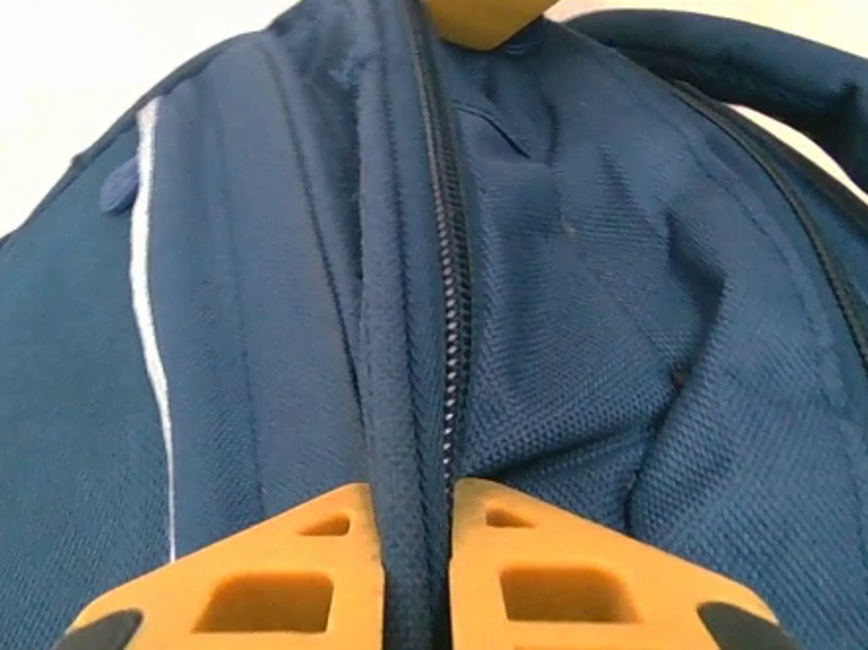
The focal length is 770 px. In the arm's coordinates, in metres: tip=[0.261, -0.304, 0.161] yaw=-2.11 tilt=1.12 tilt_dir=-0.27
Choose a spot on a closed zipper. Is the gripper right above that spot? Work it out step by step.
Closed zipper: at (448, 264)
Where the gripper would land: (423, 527)
Error right in the image ≈ 0.008 m
Error up in the image ≈ 0.032 m
Image right, in the arm's axes = (cos(yaw), sin(yaw)) = (cos(-2.11), sin(-2.11)) = (-0.513, -0.858)
Image up, in the arm's axes = (-sin(yaw), cos(yaw)) = (0.858, -0.513)
Move = error right · image right + error up · image up = 0.008 · (-0.513, -0.858) + 0.032 · (0.858, -0.513) = (0.023, -0.023) m
Target = tip + move = (0.261, -0.304) + (0.023, -0.023) = (0.284, -0.327) m
Distance to move = √(0.023² + (-0.023)²) = 0.033 m
Lined up (within 0.02 m)? 0.033 ≥ 0.02, so no
